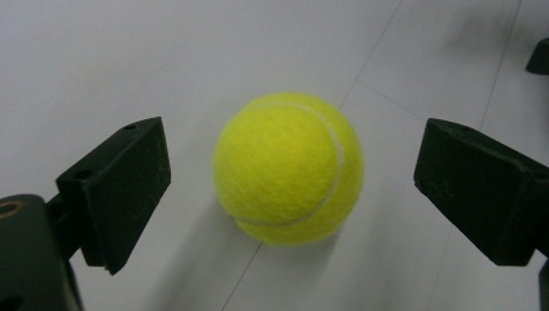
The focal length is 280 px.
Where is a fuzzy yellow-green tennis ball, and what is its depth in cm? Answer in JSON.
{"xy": [289, 154], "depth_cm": 9.7}
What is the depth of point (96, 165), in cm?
6.7
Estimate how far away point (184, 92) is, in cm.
17.2
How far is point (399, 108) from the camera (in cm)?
19.3
